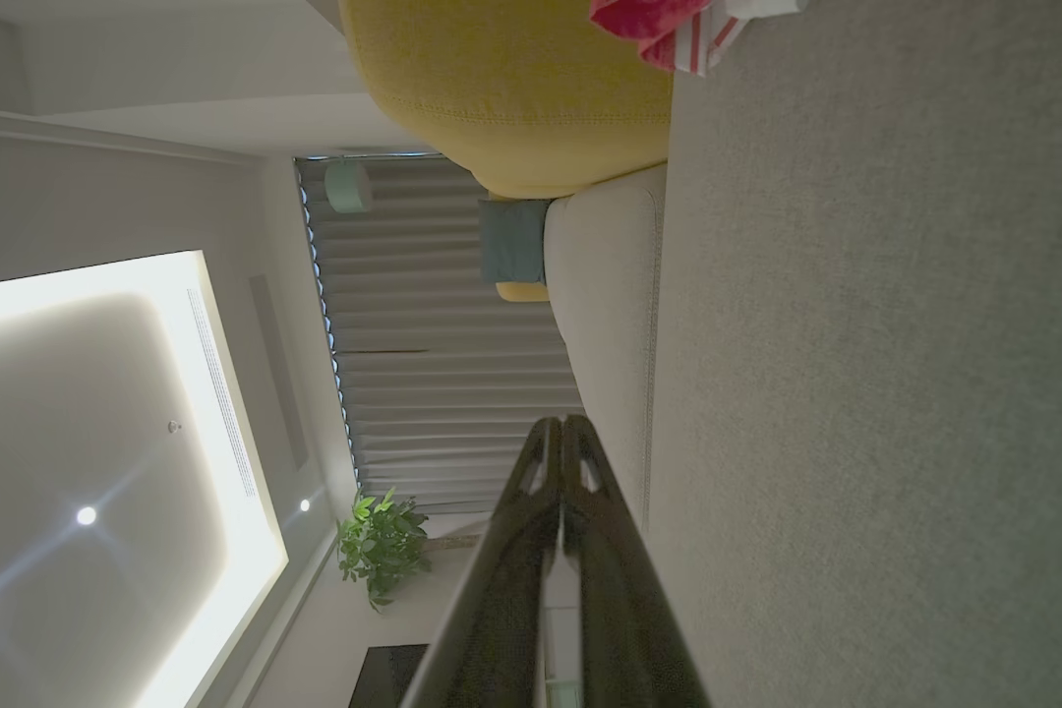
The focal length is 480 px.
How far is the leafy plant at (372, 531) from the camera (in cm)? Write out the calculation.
Physical size ≈ 65.4 cm
Endpoints: (353, 508), (408, 575)
Size in the image = √((408 − 353)² + (575 − 508)²) = 87 px
Depth = focal length × physical size / size in the image = 480 × 65.4 / 87 = 360.8 cm
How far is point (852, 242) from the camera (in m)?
0.16
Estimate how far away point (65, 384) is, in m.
2.04
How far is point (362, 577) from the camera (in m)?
3.46
